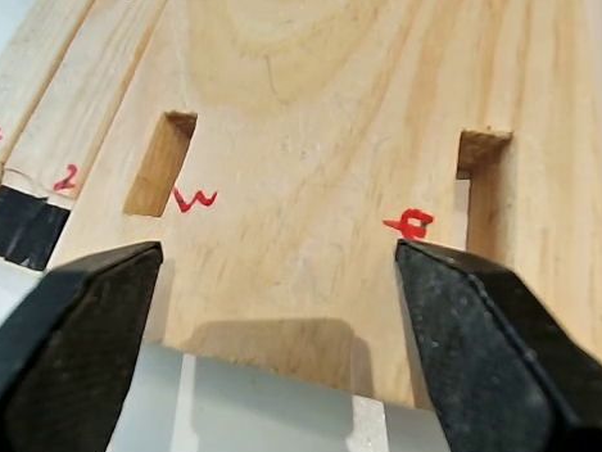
Question: What's the z-distance of the surface at (195, 328) from the camera in cm?
Answer: About 10.2 cm from the camera.

Question: Tell me the distance from the viewpoint to the surface at (492, 91). [cm]
Answer: 11.3 cm.

Question: What's the camera depth reading for the surface at (379, 298) in cm?
Answer: It's roughly 9.7 cm from the lens.

Question: distance from the surface at (175, 98) to the surface at (592, 165) in cm?
Answer: 12.5 cm or so.

Question: Okay, how far behind the surface at (175, 98) does the surface at (27, 43) sit in cm?
Answer: by 3.0 cm

